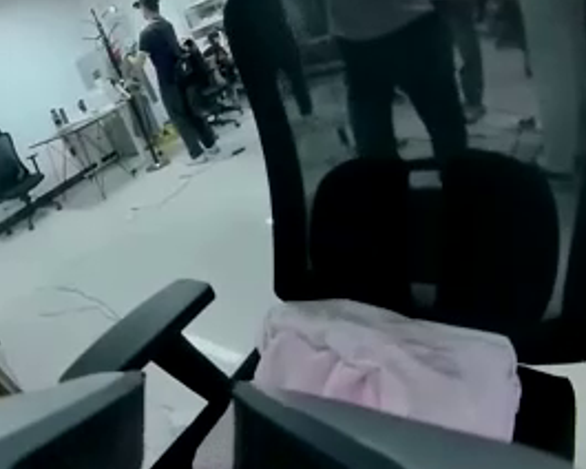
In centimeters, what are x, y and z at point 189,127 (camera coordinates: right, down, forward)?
(-87.5, -94.2, 271.2)

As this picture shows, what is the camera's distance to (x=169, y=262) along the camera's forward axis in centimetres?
170.4

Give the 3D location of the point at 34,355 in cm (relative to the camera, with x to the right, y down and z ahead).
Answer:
(-115.9, 60.4, 120.9)

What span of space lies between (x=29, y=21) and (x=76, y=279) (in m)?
3.544

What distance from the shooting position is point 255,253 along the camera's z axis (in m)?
1.636

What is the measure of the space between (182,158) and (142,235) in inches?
60.10

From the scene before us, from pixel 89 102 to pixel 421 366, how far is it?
4.027m

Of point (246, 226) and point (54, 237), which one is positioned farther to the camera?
point (54, 237)

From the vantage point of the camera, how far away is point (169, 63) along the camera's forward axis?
7.854 feet

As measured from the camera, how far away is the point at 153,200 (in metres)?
2.482

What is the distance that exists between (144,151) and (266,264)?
2526 mm

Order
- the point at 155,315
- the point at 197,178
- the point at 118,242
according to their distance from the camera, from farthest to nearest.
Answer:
the point at 197,178, the point at 118,242, the point at 155,315

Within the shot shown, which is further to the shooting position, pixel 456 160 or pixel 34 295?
pixel 34 295

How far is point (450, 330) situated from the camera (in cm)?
46.1

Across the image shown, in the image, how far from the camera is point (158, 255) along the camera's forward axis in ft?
5.794

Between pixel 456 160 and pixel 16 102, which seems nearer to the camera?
pixel 456 160

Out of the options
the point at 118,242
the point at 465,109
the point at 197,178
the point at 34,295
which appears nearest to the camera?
the point at 465,109

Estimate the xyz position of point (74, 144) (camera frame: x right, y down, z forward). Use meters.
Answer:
(-2.695, -1.128, 3.470)

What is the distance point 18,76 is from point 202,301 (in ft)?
13.746

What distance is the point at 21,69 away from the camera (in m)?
2.728

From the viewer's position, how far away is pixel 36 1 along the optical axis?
2.721m

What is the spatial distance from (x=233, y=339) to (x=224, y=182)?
149.4 cm

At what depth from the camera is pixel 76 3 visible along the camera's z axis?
10.581 ft
